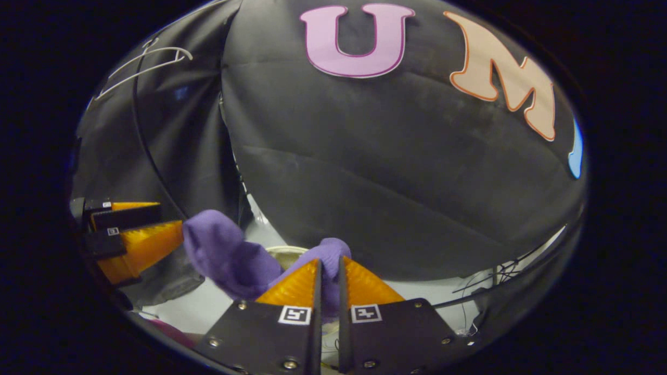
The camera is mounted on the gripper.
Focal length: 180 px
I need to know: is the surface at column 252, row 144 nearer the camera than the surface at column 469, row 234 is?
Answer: no
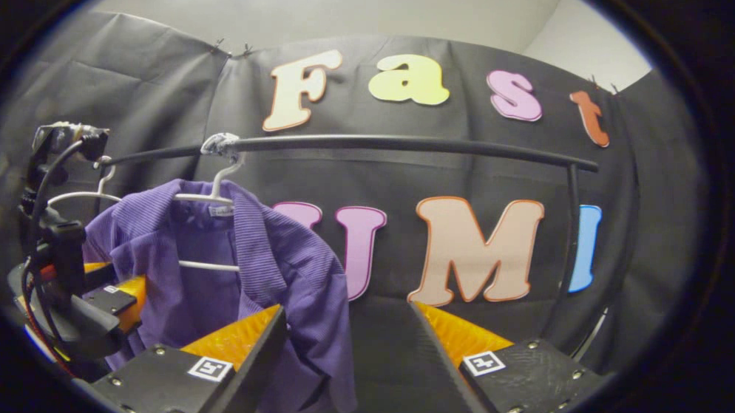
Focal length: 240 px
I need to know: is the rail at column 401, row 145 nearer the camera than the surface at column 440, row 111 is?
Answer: yes
